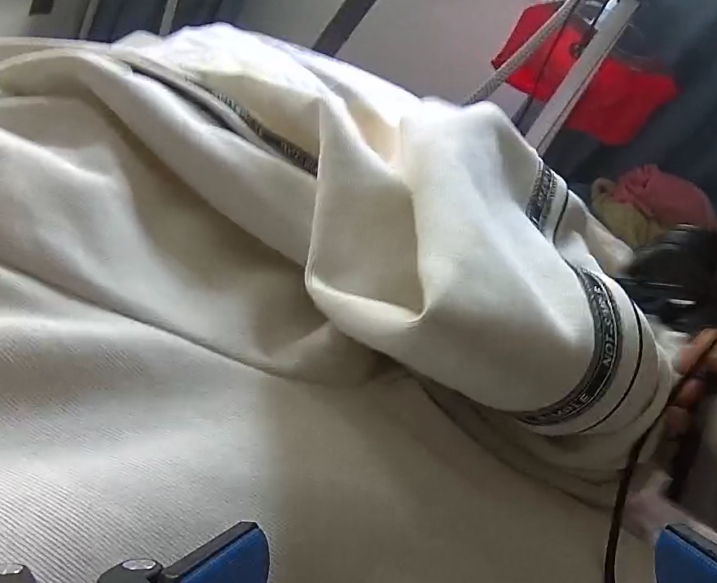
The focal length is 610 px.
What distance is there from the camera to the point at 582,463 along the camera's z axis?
0.833 feet

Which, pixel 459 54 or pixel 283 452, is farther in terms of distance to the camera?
pixel 459 54

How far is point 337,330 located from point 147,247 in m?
0.083

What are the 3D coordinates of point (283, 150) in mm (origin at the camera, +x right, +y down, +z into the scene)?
(-39, -71, 303)

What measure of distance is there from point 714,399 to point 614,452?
0.055 m

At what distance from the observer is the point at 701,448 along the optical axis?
245 mm

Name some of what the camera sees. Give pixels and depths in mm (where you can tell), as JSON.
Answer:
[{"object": "cream garment", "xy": [116, 271], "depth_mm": 209}, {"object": "striped band", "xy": [601, 345]}, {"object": "red bag", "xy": [624, 99], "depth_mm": 1114}]

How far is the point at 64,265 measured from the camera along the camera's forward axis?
19.9cm

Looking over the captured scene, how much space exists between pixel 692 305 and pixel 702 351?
0.032 metres

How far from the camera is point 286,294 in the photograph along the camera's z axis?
0.849 feet

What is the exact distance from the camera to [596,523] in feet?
0.825

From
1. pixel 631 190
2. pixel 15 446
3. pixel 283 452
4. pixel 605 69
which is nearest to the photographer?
pixel 15 446

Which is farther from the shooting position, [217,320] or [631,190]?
[631,190]

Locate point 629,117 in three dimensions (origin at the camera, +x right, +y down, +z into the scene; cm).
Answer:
(53.2, -37.2, 112.4)

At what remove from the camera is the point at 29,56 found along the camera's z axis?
29.3 cm

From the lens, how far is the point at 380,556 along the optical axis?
0.186m

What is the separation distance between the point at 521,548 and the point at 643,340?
4.19 inches

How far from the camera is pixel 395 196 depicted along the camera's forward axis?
0.878ft
